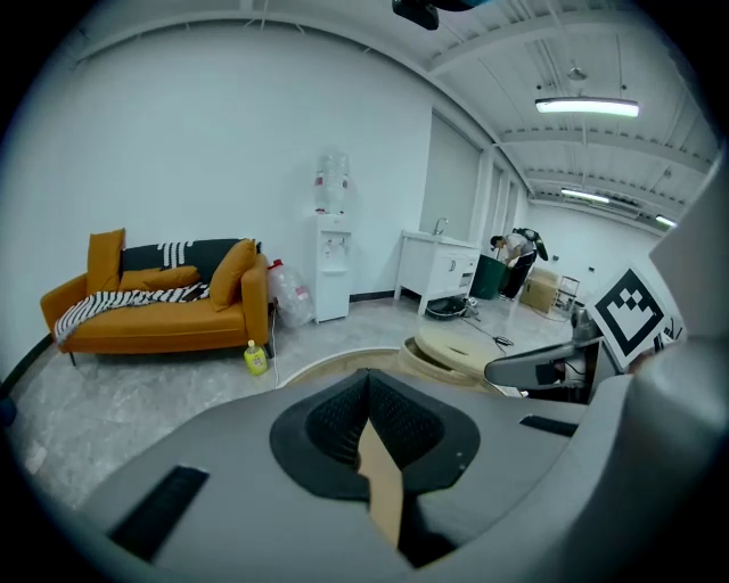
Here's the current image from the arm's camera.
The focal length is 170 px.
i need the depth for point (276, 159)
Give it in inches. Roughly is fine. 42 inches
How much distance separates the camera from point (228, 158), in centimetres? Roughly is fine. 89 centimetres
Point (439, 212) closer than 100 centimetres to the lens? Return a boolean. false
